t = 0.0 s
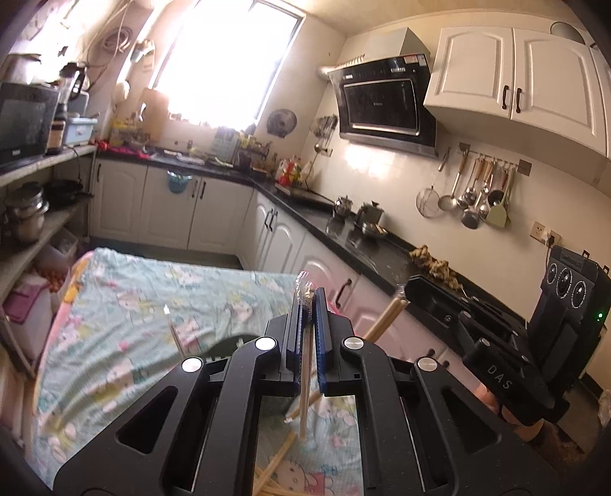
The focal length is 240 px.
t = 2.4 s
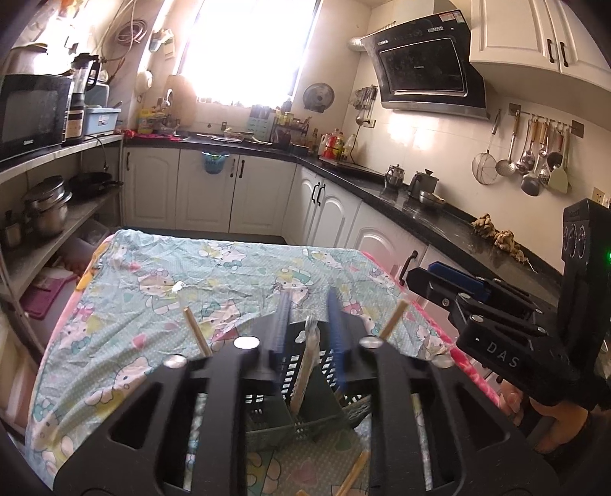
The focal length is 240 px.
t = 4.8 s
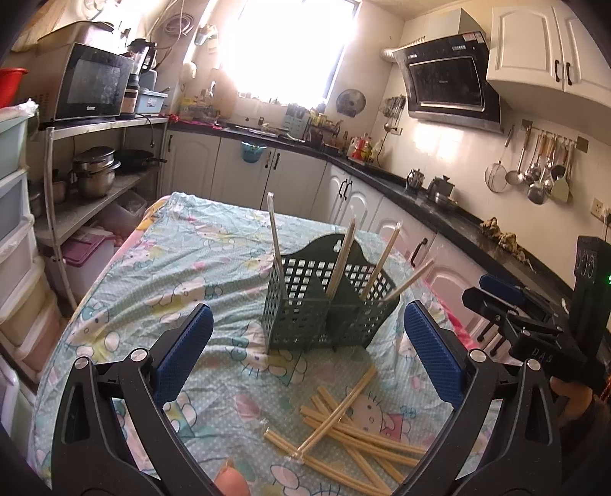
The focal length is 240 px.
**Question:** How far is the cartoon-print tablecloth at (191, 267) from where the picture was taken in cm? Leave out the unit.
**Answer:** 40.2

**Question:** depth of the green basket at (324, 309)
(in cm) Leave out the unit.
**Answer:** 28.4

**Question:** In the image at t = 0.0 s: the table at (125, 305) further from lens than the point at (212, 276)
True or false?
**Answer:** false

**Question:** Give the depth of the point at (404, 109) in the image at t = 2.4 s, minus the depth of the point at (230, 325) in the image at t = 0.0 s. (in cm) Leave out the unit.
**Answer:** 83.1

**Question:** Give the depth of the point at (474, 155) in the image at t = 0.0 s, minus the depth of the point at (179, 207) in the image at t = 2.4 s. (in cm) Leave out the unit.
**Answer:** -54.7

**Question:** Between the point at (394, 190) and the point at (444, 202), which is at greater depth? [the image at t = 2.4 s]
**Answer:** point at (394, 190)

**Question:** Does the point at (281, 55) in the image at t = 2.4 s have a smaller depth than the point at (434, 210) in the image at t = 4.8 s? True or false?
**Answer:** false

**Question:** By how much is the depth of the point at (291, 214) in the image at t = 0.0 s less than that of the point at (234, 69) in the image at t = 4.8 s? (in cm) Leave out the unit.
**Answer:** 49.2

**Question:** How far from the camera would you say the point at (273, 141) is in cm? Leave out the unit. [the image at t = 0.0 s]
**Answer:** 214.1

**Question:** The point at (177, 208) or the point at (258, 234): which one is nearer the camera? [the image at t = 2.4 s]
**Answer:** point at (177, 208)

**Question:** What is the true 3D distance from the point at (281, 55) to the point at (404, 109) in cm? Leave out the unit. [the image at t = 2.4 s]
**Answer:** 128.7

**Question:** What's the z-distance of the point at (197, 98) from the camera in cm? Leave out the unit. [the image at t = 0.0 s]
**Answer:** 170.6

